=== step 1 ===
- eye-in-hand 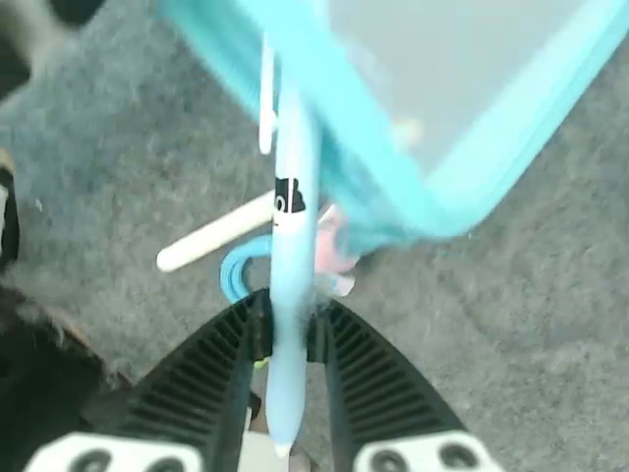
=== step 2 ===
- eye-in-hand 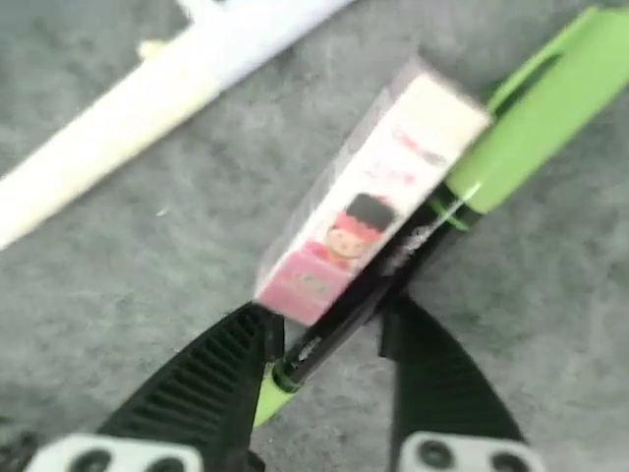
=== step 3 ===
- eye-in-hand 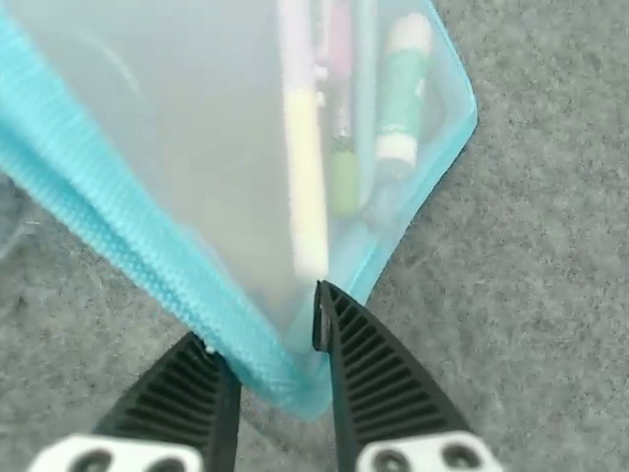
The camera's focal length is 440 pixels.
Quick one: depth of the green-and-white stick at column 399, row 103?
21.3 cm
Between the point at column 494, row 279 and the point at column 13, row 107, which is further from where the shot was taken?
the point at column 494, row 279
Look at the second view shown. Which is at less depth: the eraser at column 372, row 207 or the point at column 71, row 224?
the eraser at column 372, row 207
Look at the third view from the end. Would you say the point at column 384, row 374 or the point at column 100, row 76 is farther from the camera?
the point at column 100, row 76
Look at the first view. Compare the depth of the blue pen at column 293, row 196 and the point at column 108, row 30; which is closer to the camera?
the blue pen at column 293, row 196
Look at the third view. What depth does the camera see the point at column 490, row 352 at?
22.6 cm
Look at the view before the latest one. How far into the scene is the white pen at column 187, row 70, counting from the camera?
8.0 cm
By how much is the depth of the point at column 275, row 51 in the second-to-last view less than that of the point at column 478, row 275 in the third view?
14.5 cm
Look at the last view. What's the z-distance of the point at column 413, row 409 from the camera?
8.6 cm
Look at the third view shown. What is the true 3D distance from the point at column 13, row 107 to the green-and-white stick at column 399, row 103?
17.1 cm
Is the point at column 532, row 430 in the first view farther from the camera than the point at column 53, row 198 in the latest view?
yes
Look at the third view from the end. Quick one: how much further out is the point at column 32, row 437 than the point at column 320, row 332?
9.8 cm
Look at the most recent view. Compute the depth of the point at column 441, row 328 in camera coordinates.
21.8 cm
